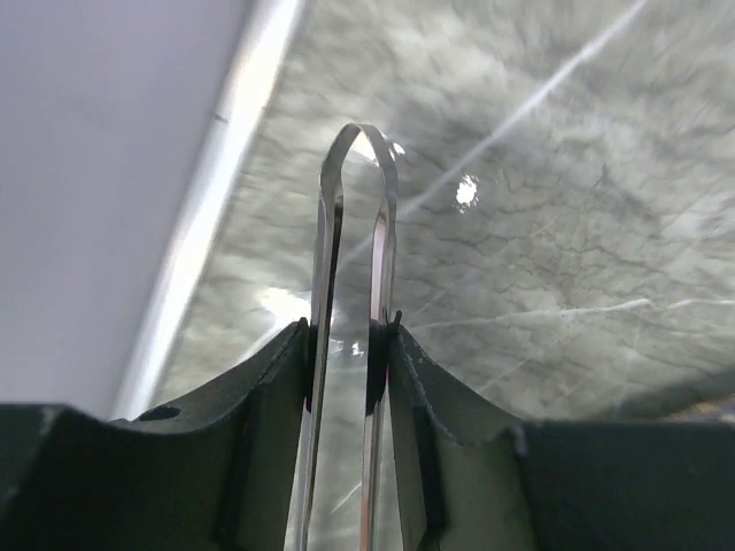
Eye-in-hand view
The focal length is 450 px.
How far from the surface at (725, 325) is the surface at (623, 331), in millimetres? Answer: 36 mm.
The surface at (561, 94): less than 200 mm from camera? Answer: Yes.
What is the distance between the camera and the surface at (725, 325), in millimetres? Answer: 165 mm.
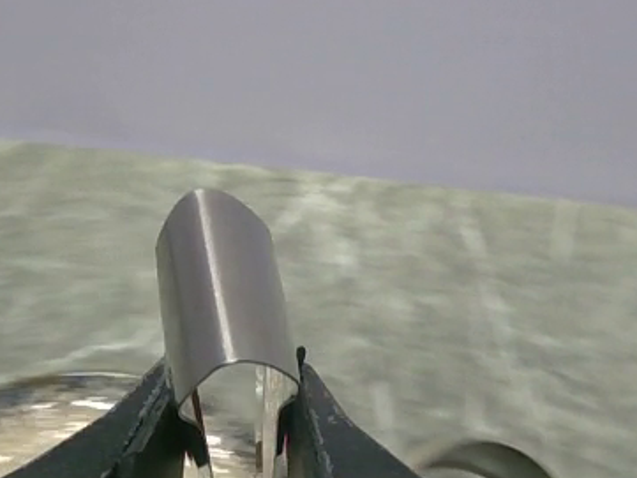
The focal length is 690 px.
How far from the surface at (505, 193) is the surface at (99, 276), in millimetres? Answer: 317 mm.
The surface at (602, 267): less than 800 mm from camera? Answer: Yes.
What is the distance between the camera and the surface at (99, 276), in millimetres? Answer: 446 mm.
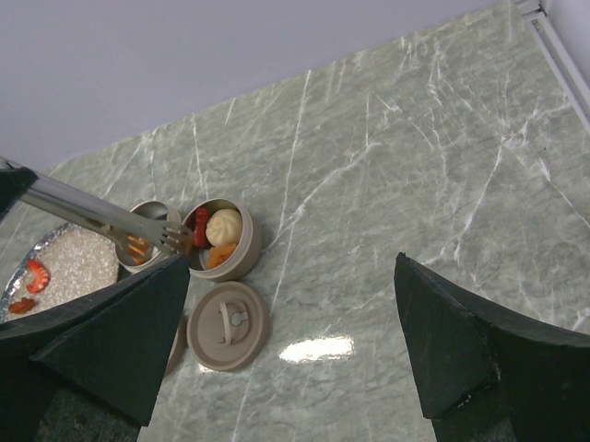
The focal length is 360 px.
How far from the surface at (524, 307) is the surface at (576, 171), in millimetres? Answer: 172 mm.
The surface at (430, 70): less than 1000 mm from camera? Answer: Yes.
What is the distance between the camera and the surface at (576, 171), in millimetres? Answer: 411 mm.
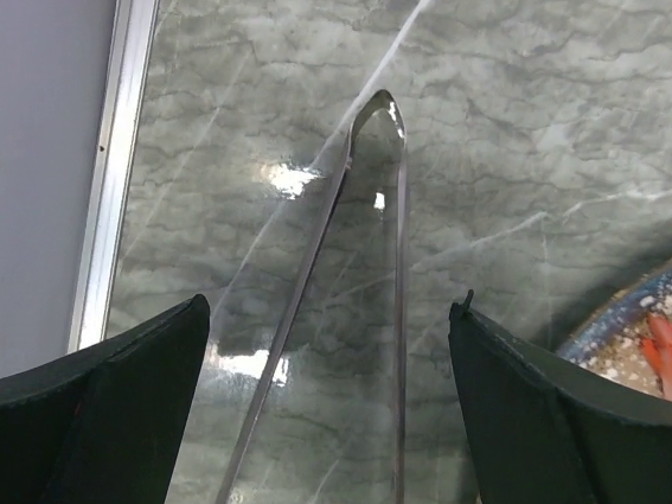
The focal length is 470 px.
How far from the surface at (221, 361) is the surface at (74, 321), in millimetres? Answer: 64 mm.
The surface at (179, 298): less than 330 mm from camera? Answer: Yes.
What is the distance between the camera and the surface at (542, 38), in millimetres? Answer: 171 mm.
